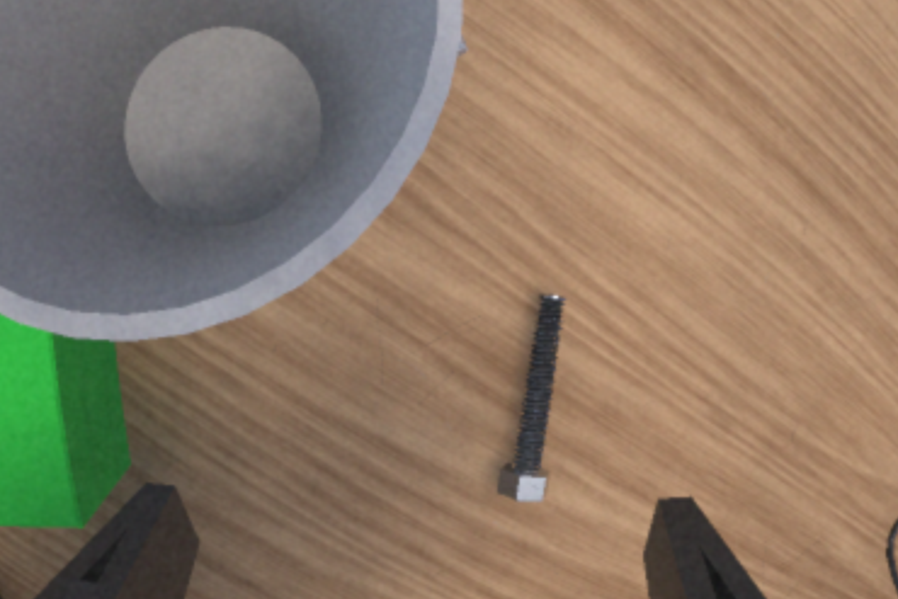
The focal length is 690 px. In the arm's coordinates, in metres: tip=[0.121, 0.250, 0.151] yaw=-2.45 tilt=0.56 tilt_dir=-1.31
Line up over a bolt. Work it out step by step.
Bolt: at (527, 447)
Where the gripper would land: (359, 389)
Error right in the image ≈ 0.043 m
Error up in the image ≈ -0.016 m
Image right, in the arm's axes = (cos(yaw), sin(yaw)) = (cos(-2.45), sin(-2.45)) = (-0.770, -0.638)
Image up, in the arm's axes = (-sin(yaw), cos(yaw)) = (0.638, -0.770)
Move = error right × image right + error up × image up = 0.043 × (-0.770, -0.638) + (-0.016) × (0.638, -0.770) = (-0.043, -0.015) m
Goal = tip + move = (0.121, 0.250) + (-0.043, -0.015) = (0.078, 0.235) m
Distance to move = √((-0.043)² + (-0.015)²) = 0.046 m
Lined up before the move (within 0.02 m)? 0.046 ≥ 0.02, so no
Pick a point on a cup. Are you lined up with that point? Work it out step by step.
Cup: at (156, 35)
Where the gripper would land: (359, 389)
Error right in the image ≈ -0.052 m
Error up in the image ≈ 0.090 m
Image right, in the arm's axes = (cos(yaw), sin(yaw)) = (cos(-2.45), sin(-2.45)) = (-0.770, -0.638)
Image up, in the arm's axes = (-sin(yaw), cos(yaw)) = (0.638, -0.770)
Move = error right × image right + error up × image up = -0.052 × (-0.770, -0.638) + 0.090 × (0.638, -0.770) = (0.097, -0.036) m
Goal = tip + move = (0.121, 0.250) + (0.097, -0.036) = (0.218, 0.214) m
Distance to move = √(0.097² + (-0.036)²) = 0.103 m
Lined up (within 0.02 m)? 0.103 ≥ 0.02, so no
